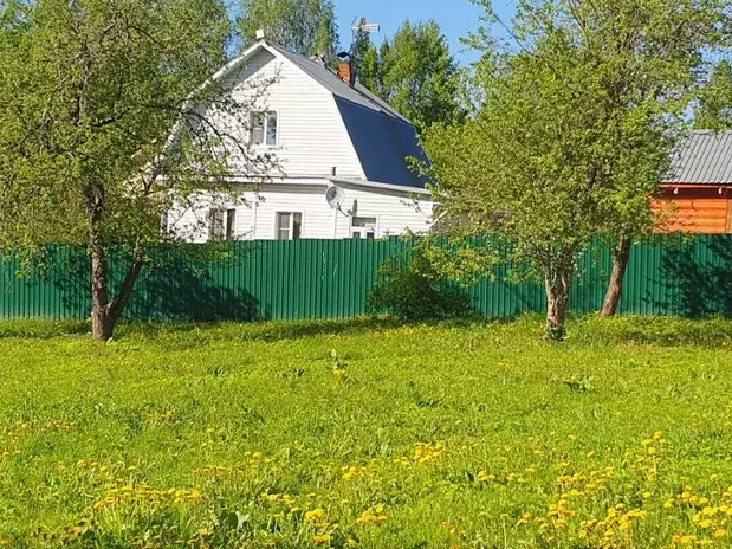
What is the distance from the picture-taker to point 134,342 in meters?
18.2

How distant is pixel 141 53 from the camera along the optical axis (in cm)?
1758

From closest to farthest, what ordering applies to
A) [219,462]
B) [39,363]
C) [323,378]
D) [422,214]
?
[219,462] → [323,378] → [39,363] → [422,214]

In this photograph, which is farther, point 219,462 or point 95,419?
point 95,419

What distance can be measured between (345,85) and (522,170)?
62.2 ft

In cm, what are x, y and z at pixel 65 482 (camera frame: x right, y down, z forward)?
(-188, 130, 680)

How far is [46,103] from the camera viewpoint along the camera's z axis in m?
17.1

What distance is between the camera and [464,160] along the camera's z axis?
17.5m

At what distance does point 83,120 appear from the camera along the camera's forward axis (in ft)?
56.4

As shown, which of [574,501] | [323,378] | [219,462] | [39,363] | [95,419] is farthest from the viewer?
[39,363]

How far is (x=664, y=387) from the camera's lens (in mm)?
11127

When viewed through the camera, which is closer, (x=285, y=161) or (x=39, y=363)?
(x=39, y=363)

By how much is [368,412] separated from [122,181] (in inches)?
365

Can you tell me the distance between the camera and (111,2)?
17.4 m

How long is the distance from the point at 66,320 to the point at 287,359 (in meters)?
10.6

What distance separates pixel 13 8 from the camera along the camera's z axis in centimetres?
1900

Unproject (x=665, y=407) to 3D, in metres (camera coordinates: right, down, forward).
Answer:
(2.69, 1.19, 9.61)

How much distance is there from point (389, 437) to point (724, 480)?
2770mm

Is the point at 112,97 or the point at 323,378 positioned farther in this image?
the point at 112,97

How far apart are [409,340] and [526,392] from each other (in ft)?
21.8

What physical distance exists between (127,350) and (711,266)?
11.5m

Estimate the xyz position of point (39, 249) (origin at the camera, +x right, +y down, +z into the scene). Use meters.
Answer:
(-5.73, -0.44, 19.18)

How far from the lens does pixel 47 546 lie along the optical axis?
17.1 ft
